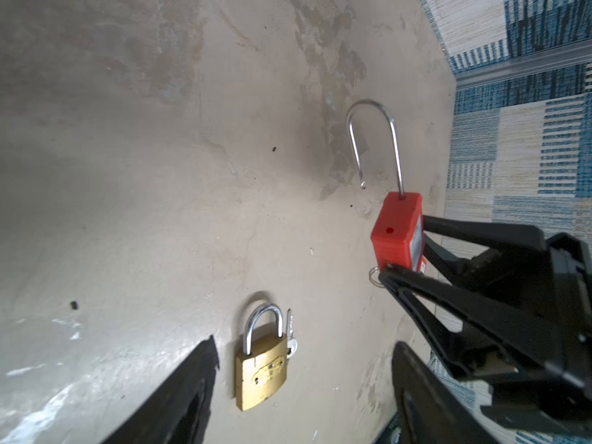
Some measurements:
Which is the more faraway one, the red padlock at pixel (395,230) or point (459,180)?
Point (459,180).
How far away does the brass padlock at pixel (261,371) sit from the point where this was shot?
8.0 in.
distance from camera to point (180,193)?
6.3 in.
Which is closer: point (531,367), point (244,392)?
Point (531,367).
